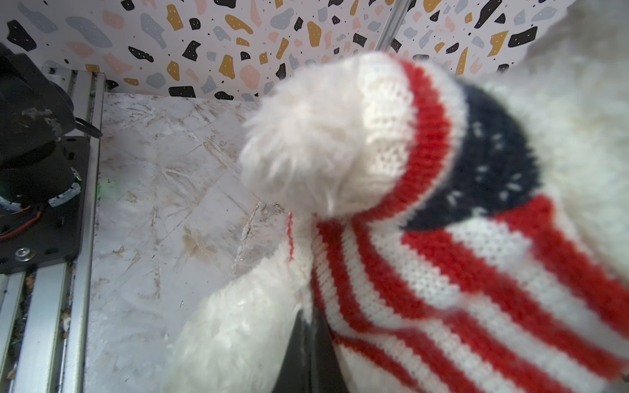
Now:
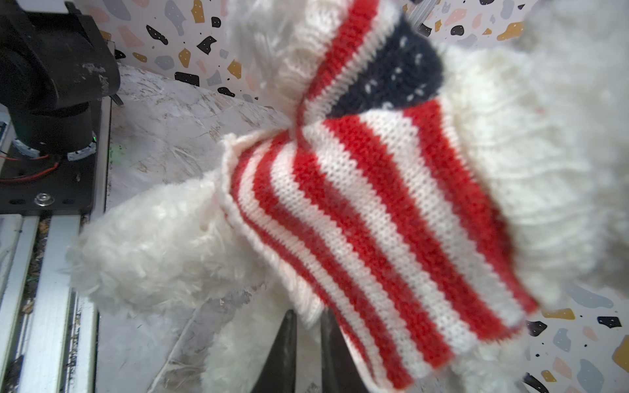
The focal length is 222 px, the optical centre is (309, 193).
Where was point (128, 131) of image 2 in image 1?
[117, 162]
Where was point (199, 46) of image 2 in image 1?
[184, 55]
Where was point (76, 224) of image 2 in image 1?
[62, 272]
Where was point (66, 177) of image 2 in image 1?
[49, 224]
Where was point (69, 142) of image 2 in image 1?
[47, 189]
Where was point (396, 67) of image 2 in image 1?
moved
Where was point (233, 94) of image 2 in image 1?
[231, 97]
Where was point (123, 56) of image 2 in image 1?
[116, 84]
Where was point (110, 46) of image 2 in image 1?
[99, 78]
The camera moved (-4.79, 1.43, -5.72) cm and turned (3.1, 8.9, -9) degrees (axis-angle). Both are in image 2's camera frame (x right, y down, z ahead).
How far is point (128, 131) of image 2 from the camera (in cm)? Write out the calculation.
Match in image 1: (117, 162)
Lens distortion: small
Corrected for the turn = (117, 162) rotated by (-3.1, -8.9, 9) degrees = (58, 133)
Disparity in x = 58 - 128 = -70 px
Pixels from centre = 58 - 309 = -251 px
Depth = (focal length * move right - pixels from centre * move ahead) / disparity = (222 * (-4.79) - (-251) * (-5.72)) / (-70) = (-1063.38 - 1435.72) / (-70) = -2499.1 / (-70) = 35.7 cm
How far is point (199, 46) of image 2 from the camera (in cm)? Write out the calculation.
Match in image 1: (184, 55)
Lens distortion: small, but non-square pixels can throw off triangulation
Depth: about 53.6 cm
